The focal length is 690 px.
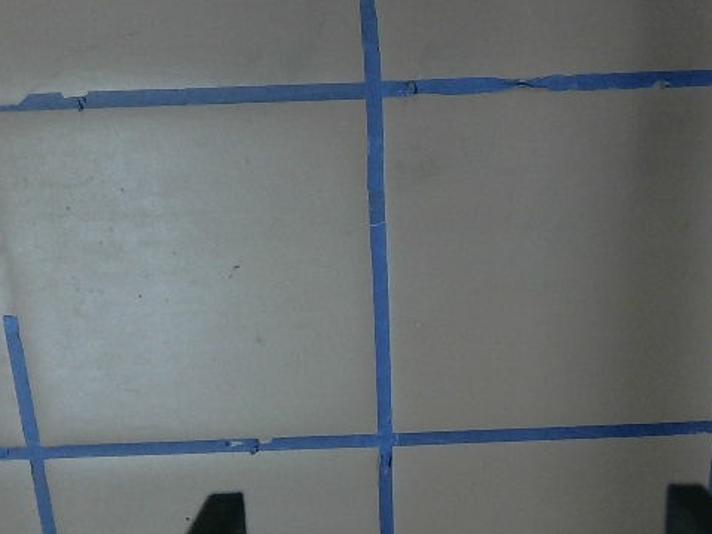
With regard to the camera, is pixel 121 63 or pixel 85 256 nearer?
pixel 121 63

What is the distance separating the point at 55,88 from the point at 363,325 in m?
0.243

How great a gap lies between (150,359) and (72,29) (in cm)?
21.6

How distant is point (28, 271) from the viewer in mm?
468

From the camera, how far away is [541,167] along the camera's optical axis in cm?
43.4

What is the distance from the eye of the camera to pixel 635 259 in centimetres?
44.8

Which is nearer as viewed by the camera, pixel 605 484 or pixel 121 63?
pixel 121 63

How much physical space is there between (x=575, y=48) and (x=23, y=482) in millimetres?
480

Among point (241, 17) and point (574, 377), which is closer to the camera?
point (241, 17)

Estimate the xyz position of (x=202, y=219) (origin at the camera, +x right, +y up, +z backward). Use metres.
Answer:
(-0.098, 0.031, -0.453)

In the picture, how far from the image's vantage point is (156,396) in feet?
1.602

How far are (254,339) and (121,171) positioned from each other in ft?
0.454

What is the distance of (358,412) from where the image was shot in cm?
48.6

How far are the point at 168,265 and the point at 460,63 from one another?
0.747 feet

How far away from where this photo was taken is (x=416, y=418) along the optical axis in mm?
485

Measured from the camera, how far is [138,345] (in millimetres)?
479

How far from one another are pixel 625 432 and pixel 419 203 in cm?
22.1

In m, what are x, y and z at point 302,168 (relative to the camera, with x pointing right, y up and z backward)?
(-0.034, 0.062, -0.441)

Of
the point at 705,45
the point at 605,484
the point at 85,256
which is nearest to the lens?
the point at 705,45

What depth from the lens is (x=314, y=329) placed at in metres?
0.470

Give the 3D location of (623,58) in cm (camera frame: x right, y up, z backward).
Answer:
(16.4, 12.8, -41.4)

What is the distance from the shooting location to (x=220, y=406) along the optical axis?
48.9cm

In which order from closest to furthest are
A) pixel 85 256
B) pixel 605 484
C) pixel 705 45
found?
1. pixel 705 45
2. pixel 85 256
3. pixel 605 484
